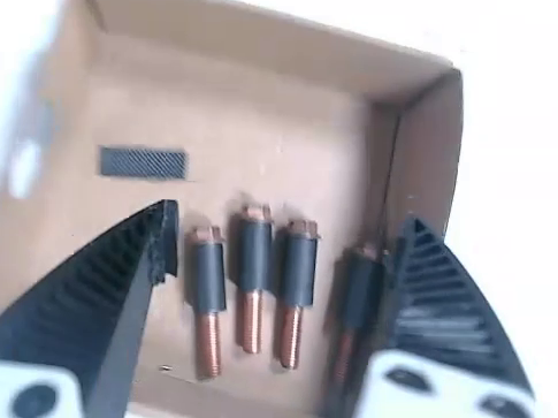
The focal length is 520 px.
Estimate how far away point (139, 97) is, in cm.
30.5
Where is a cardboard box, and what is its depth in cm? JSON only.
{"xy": [260, 29], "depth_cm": 26.8}
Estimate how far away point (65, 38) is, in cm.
28.0
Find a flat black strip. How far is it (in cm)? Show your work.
Position in the image: (144, 162)
Edge pixels: (97, 160), (188, 166)
Apparent size = √((188 − 97)² + (166 − 160)²) = 91 px
Physical size ≈ 5.2 cm
Distance from the camera = focal length × physical size ÷ apparent size = 520 × 5.2 ÷ 91 = 29.7 cm
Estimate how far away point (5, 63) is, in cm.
31.1
